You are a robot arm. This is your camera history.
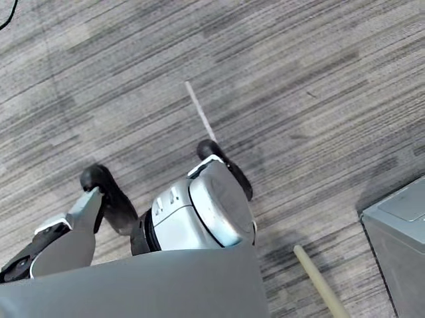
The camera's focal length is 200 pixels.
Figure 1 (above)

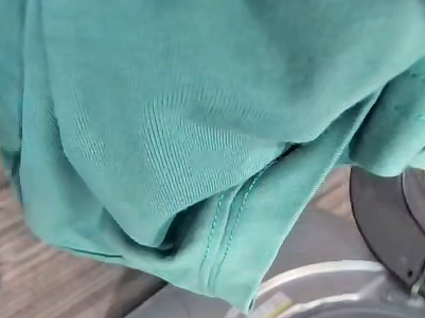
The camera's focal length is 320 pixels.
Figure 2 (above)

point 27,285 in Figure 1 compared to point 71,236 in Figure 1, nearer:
point 27,285 in Figure 1
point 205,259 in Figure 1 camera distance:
6.8 cm
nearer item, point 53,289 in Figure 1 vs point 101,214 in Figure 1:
point 53,289 in Figure 1
